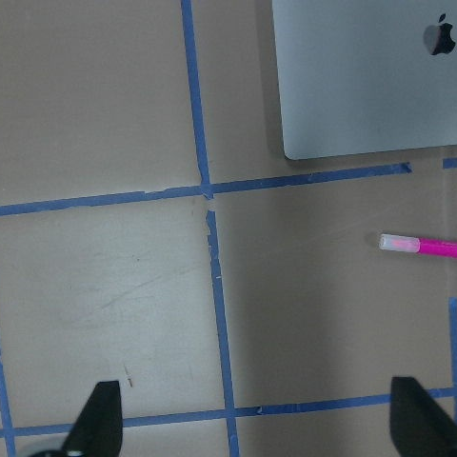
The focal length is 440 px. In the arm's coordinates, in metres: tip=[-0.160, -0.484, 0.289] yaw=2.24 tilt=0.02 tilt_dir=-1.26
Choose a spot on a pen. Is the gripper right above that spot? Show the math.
Pen: pixel (446, 248)
Spot straight below the gripper: (236, 257)
Error right in the image ~ 0.210 m
Error up in the image ~ 0.010 m
Image right, in the arm's axes = (cos(yaw), sin(yaw)) = (cos(2.24), sin(2.24)) = (-0.620, 0.784)
Image up, in the arm's axes = (-sin(yaw), cos(yaw)) = (-0.784, -0.620)
Move = error right * image right + error up * image up = 0.210 * (-0.620, 0.784) + 0.010 * (-0.784, -0.620) = (-0.138, 0.158) m
New position = tip + move = (-0.160, -0.484) + (-0.138, 0.158) = (-0.298, -0.326) m
Length of the move = sqrt((-0.138)**2 + 0.158**2) = 0.210 m
Lined up (within 0.02 m)? 0.210 >= 0.02, so no
